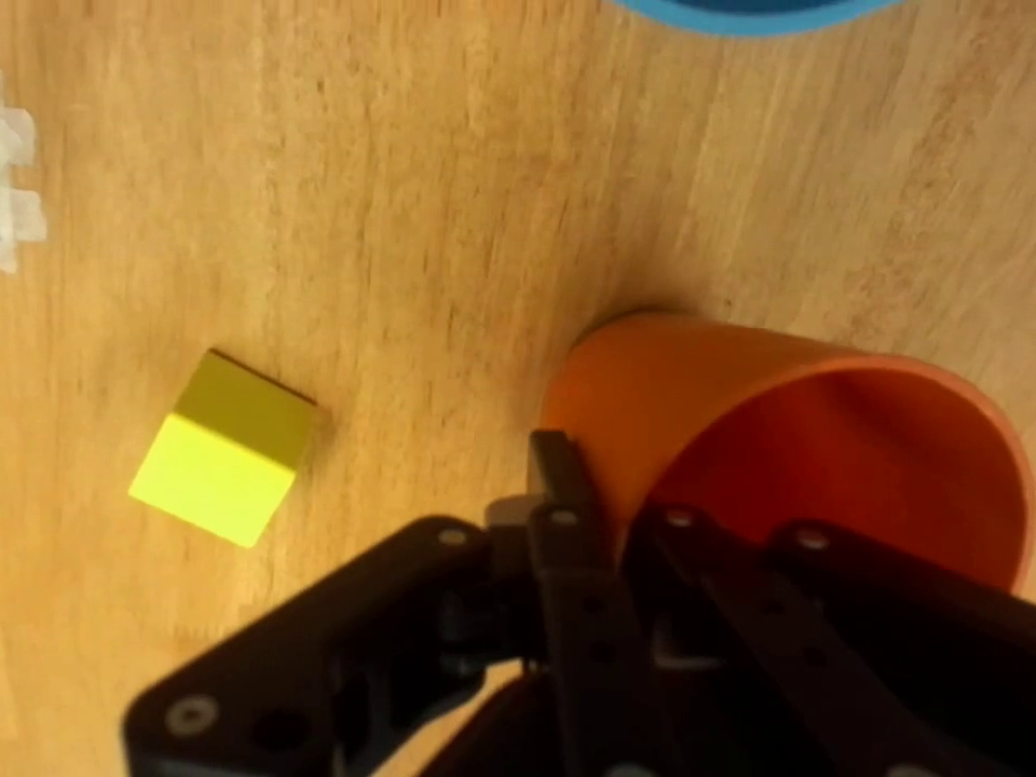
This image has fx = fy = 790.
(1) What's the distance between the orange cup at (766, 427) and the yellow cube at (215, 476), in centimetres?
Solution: 13.9
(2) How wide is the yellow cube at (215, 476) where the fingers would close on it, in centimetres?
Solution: 3.3
